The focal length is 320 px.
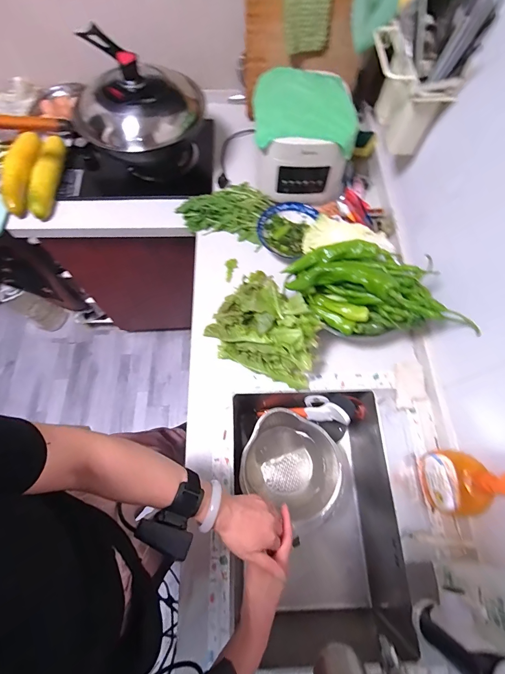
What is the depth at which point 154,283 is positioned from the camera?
1.178m

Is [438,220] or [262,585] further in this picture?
[438,220]

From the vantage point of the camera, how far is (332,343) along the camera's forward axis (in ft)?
2.439

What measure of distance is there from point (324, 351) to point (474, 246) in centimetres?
47.9

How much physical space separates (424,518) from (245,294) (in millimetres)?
558

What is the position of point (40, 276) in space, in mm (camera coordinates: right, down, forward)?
(-743, -211, 1110)

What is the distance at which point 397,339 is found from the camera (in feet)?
2.388

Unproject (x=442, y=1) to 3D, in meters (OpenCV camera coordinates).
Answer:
(0.368, -0.650, 0.615)

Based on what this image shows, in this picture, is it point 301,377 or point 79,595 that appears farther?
point 301,377

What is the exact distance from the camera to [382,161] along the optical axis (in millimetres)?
892

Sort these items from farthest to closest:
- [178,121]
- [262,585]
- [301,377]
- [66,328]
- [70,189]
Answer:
[66,328] > [70,189] > [178,121] > [301,377] > [262,585]

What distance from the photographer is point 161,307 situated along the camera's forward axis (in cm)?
133.2

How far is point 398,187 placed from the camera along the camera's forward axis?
829 millimetres

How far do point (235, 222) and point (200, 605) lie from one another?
80.5cm

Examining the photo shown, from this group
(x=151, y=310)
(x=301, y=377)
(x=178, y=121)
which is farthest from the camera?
(x=151, y=310)

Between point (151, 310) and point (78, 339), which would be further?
point (78, 339)

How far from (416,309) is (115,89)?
827 millimetres

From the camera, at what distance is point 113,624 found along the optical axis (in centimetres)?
37.7

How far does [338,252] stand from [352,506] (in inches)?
22.87

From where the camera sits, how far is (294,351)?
1.979 ft

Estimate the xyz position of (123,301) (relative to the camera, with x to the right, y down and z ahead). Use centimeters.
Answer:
(-52.9, -14.6, 130.0)

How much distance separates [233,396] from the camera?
680mm

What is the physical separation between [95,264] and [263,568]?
39.89 inches
